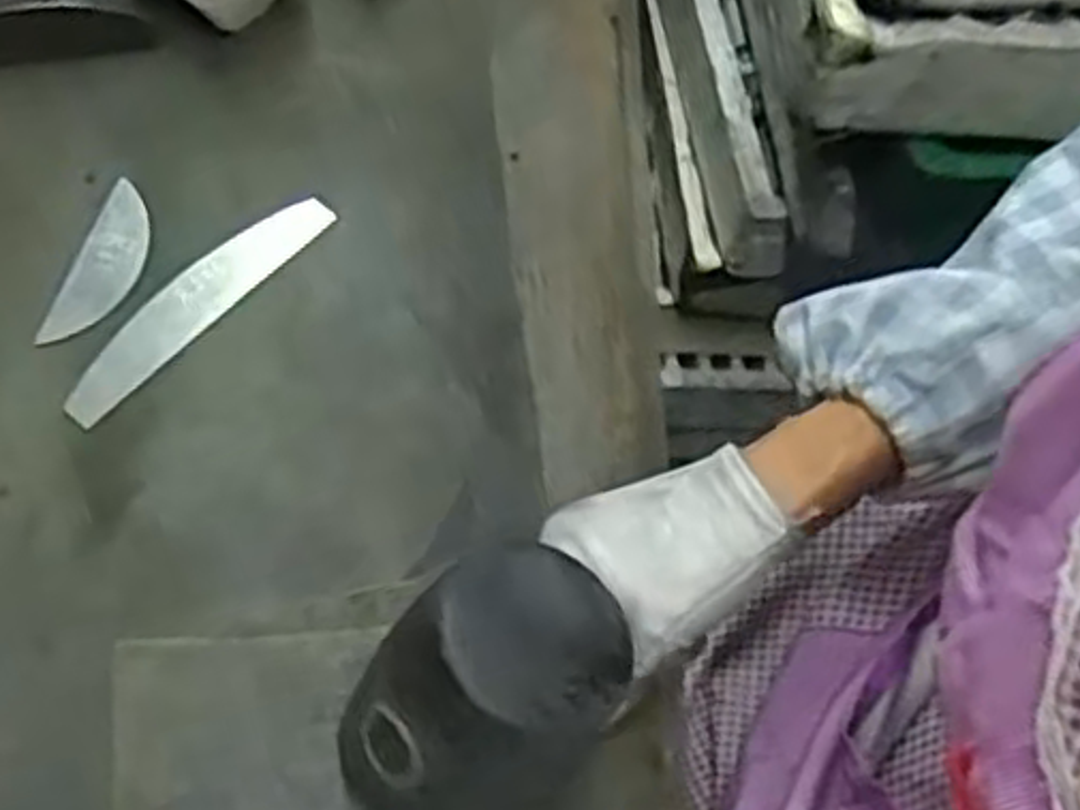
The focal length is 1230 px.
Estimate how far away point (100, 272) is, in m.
0.571
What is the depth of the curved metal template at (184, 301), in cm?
56.4
